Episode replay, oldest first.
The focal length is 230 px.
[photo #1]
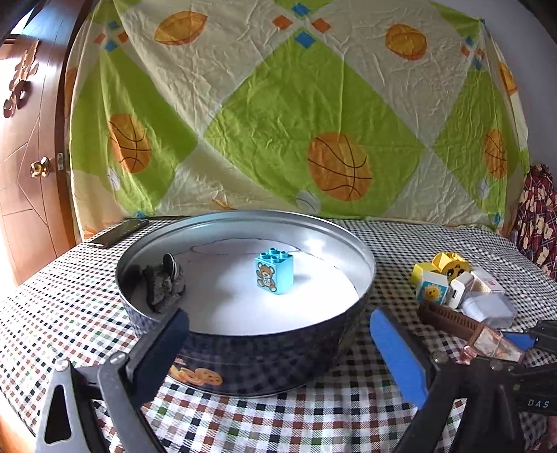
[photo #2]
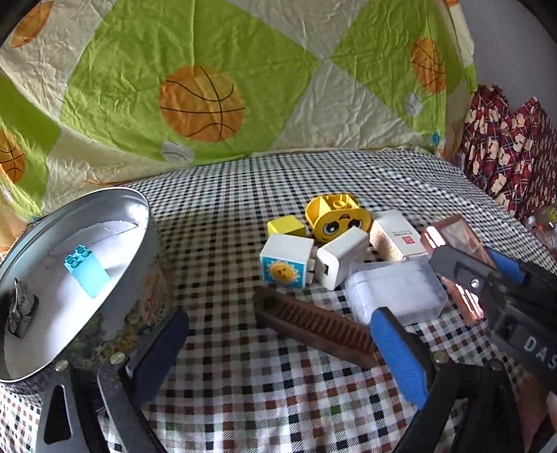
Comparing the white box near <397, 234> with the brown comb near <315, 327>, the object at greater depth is the white box.
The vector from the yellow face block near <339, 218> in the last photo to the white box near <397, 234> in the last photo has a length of 0.06m.
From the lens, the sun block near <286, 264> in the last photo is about 0.18m away.
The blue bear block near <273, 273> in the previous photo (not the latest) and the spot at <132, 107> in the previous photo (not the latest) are 0.53m apart.
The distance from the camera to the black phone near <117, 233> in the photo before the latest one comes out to 0.42m.
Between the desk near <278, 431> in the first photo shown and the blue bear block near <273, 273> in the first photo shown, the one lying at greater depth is the blue bear block.
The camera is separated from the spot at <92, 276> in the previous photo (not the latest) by 0.26m.
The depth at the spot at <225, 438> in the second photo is 0.09m.
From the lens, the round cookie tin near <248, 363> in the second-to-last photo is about 0.11m away.
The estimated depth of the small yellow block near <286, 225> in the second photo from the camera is 0.21m.
